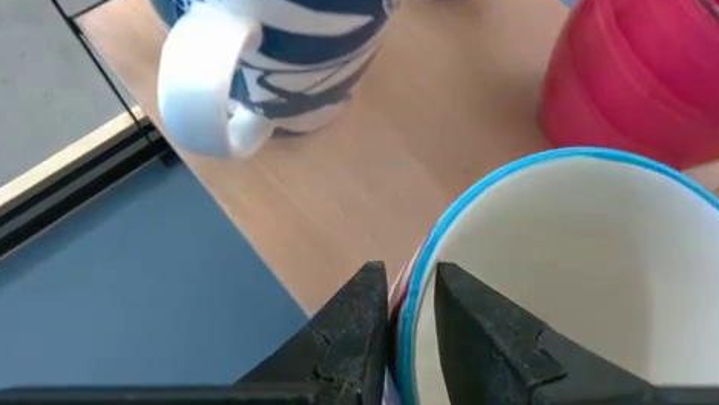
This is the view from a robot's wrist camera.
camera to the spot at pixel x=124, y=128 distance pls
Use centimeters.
34.6 centimeters
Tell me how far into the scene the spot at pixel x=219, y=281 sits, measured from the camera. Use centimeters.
33.5 centimeters
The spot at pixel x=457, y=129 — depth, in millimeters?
224 millimeters
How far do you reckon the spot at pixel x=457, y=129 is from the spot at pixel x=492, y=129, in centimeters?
1.7 centimeters
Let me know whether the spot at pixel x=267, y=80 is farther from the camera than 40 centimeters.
no
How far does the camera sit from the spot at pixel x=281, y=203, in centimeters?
20.4 centimeters
